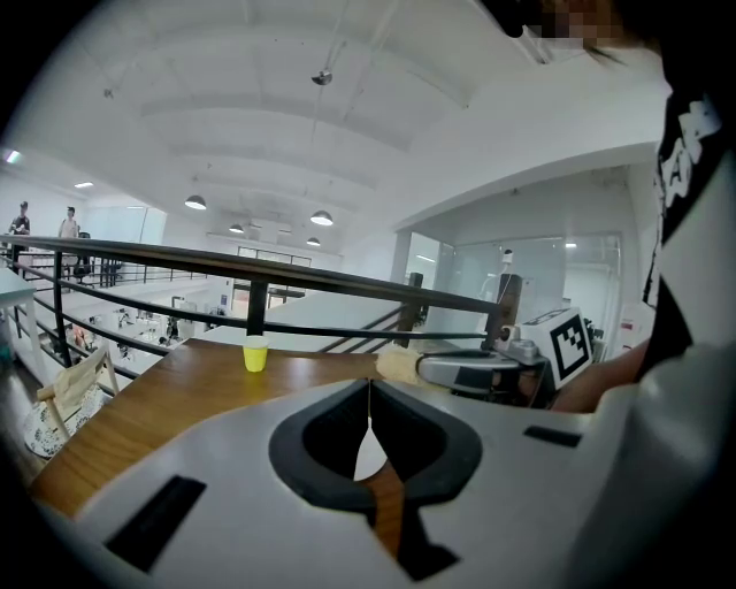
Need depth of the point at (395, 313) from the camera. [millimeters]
around 2542 millimeters
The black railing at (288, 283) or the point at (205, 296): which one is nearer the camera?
the black railing at (288, 283)
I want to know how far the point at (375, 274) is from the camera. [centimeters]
around 384.1 centimeters
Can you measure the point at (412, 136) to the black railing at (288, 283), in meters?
around 3.359 meters
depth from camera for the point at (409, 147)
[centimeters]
around 259.8 centimeters
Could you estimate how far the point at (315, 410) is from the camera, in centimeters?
around 6.5 centimeters
